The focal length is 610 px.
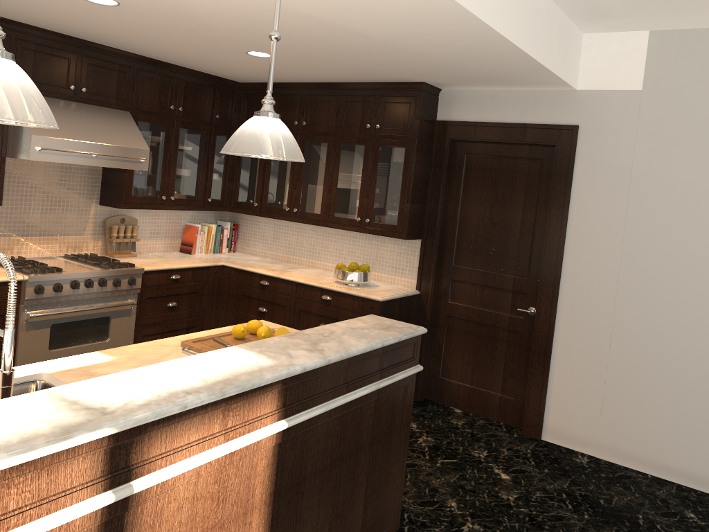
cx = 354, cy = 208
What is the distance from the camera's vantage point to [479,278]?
16.1 feet

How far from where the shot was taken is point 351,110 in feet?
17.0

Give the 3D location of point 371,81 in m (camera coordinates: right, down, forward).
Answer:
(0.14, -1.04, 5.03)

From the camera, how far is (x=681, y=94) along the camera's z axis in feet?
13.4

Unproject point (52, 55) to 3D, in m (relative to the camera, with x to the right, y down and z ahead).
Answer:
(-2.16, -1.09, 4.36)

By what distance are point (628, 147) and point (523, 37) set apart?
1376mm

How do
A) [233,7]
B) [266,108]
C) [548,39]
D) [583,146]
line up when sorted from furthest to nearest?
[583,146], [548,39], [233,7], [266,108]

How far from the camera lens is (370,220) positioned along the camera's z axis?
16.6ft

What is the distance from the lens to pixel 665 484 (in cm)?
400

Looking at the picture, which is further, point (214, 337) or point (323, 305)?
point (323, 305)

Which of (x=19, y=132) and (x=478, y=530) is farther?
(x=19, y=132)

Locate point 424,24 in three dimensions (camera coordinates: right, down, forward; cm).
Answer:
(36, -94, 313)

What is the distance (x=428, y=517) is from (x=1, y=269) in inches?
125

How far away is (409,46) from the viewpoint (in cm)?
364

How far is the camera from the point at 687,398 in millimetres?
4018

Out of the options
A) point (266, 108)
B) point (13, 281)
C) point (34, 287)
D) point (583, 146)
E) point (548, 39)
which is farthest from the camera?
point (583, 146)

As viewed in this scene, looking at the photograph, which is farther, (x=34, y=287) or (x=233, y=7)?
(x=34, y=287)

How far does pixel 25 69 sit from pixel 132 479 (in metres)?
3.53

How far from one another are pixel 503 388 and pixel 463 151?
1.92m

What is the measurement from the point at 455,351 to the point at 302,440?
2.98m

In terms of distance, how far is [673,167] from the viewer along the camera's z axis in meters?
4.09

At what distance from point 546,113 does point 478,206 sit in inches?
35.4

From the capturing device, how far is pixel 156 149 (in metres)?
5.19
